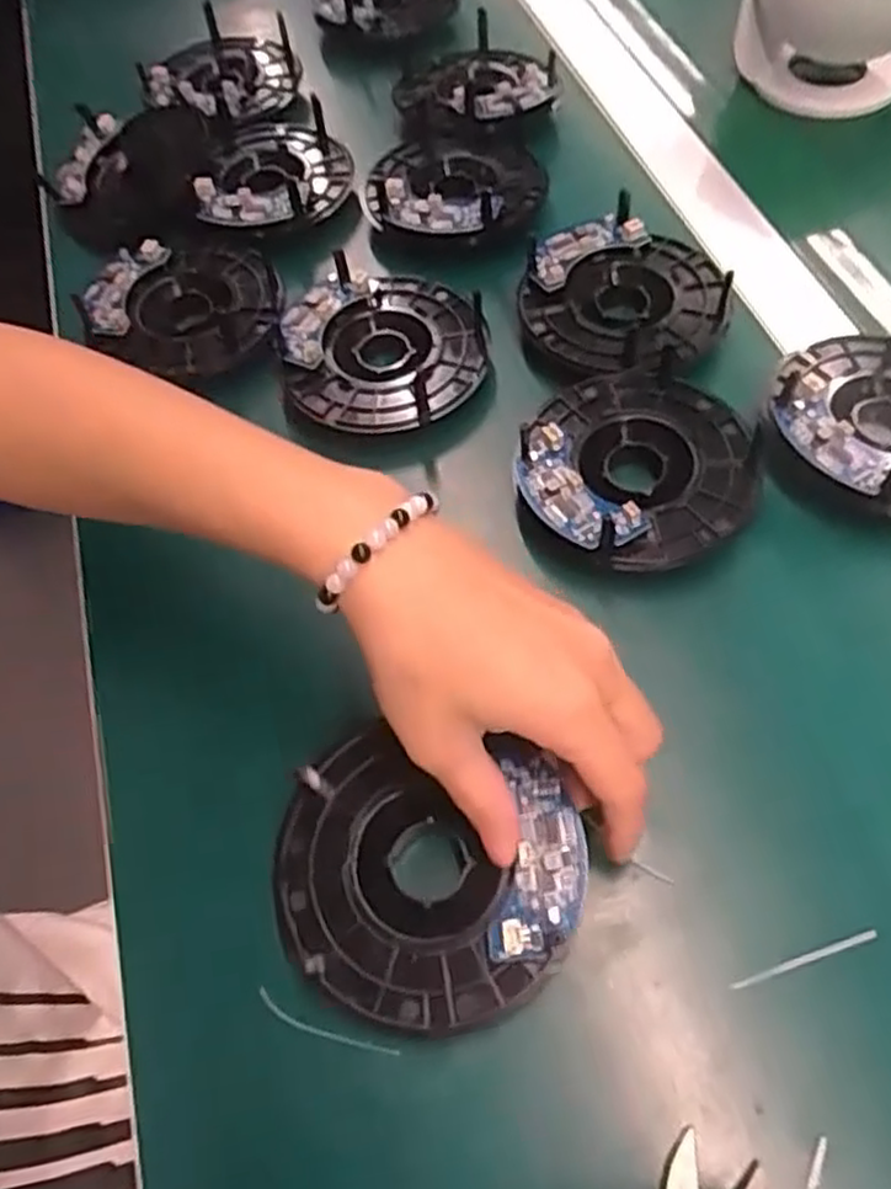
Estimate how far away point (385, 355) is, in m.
0.40
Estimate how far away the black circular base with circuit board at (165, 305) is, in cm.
42.9
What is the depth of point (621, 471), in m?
0.35
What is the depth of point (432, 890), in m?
0.27
